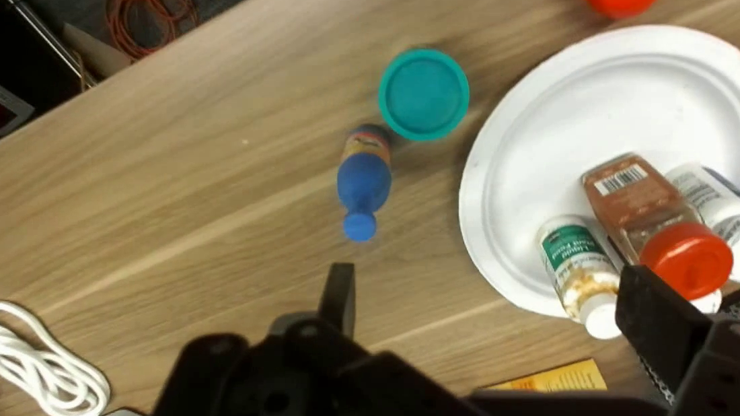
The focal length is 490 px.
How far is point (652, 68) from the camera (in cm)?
31.1
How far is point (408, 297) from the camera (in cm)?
41.3
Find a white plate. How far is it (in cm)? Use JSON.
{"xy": [654, 91], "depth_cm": 32.6}
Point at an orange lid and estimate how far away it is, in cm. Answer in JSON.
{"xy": [687, 255], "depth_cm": 26.1}
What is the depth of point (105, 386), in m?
0.46
